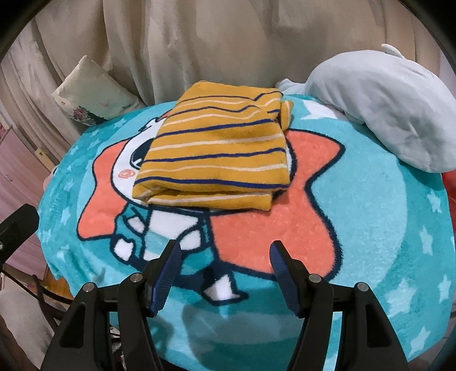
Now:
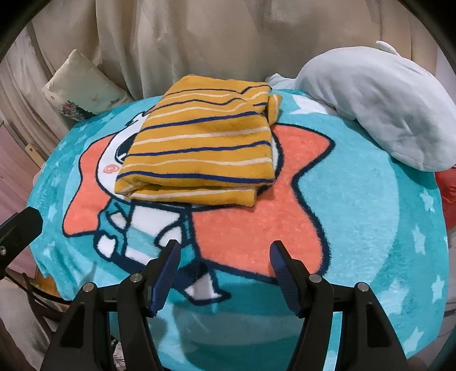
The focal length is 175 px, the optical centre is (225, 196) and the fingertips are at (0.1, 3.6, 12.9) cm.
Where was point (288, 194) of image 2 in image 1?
[302, 198]
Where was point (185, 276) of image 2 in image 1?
[204, 277]
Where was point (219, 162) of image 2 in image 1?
[236, 168]
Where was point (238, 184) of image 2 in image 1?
[255, 189]
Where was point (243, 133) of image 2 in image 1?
[259, 140]
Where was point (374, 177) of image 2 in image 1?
[383, 180]
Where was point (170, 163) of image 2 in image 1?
[189, 169]
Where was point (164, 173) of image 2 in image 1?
[182, 178]
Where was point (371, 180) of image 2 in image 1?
[380, 183]
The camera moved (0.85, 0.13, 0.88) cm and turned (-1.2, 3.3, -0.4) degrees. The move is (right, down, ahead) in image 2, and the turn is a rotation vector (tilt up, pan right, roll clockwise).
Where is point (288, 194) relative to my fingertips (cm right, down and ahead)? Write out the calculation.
Match in image 1: (302, 198)
Lens distortion: small
With the camera's turn undone = (302, 198) rotated by (1.2, -3.3, 0.4) degrees = (290, 195)
Shift in x = 290 - 288 = 2 px, too small to triangulate
Depth by eye ≈ 20.2 cm
Right of the camera ≈ 7.6 cm
Down from the camera ≈ -0.2 cm
From the fingertips = (right, down, depth) - fingertips = (7.6, -0.2, 20.2) - (0.1, 3.6, 12.9) = (7.5, -3.8, 7.3) cm
Would closing now pinch that exact spot? no
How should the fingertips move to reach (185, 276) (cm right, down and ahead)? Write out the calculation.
Match in image 1: (204, 277)
Lens distortion: small
With the camera's turn undone = (204, 277) rotated by (1.2, -3.3, 0.4) degrees = (193, 273)
Shift in x = 193 - 185 = 8 px, too small to triangulate
Depth by eye ≈ 17.1 cm
Right of the camera ≈ -4.2 cm
Down from the camera ≈ 8.6 cm
From the fingertips = (right, down, depth) - fingertips = (-4.2, 8.6, 17.1) - (0.1, 3.6, 12.9) = (-4.3, 5.0, 4.2) cm
Would closing now pinch that exact spot? no
